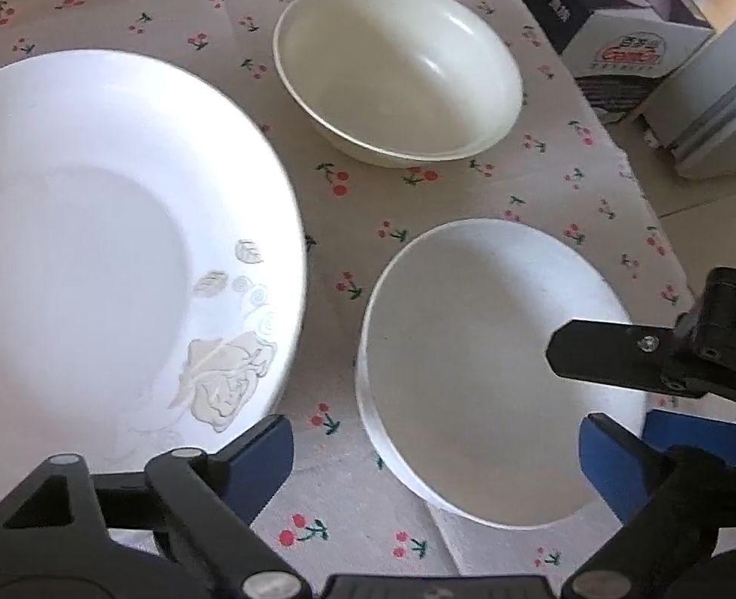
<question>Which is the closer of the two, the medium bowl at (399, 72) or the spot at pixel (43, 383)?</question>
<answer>The spot at pixel (43, 383)</answer>
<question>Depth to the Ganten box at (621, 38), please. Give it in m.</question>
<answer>0.551 m</answer>
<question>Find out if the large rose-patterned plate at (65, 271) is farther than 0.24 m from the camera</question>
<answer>No</answer>
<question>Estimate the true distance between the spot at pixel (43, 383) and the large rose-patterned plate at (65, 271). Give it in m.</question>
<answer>0.041 m</answer>
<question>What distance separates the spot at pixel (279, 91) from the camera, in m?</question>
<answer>0.258 m</answer>
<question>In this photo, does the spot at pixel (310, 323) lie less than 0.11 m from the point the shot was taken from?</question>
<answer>No</answer>
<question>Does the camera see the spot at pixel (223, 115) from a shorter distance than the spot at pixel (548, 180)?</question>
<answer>Yes</answer>
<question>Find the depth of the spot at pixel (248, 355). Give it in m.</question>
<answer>0.178 m</answer>
